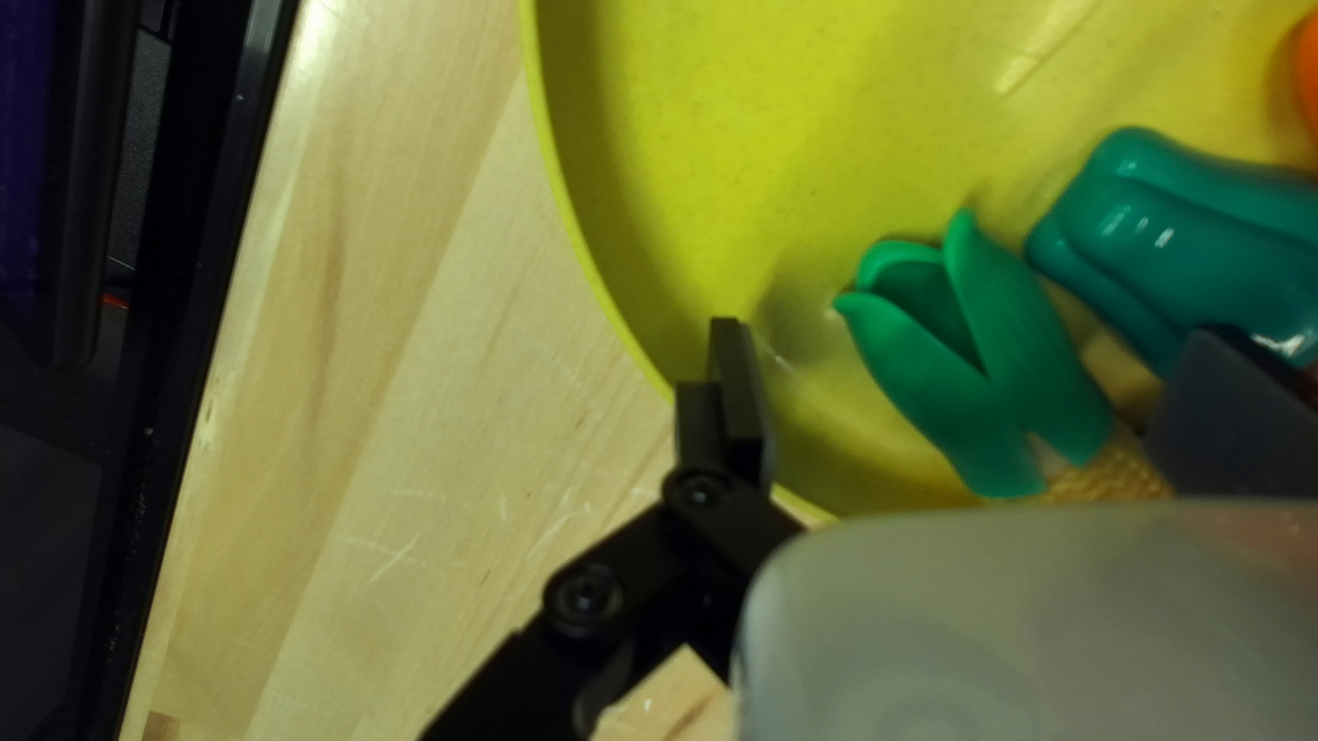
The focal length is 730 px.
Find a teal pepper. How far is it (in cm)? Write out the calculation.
Location: (1187, 239)
Opposite edges: (1149, 364), (1219, 161)
Apparent span = sqrt((1219 - 1149)^2 + (364 - 161)^2) = 215 px
True span: about 4.1 cm
Distance from the camera = focal length * true span / apparent span = 730 * 4.1 / 215 = 13.9 cm
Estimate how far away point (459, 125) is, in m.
0.154
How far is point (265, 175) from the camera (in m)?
0.162
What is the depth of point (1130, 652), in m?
0.063
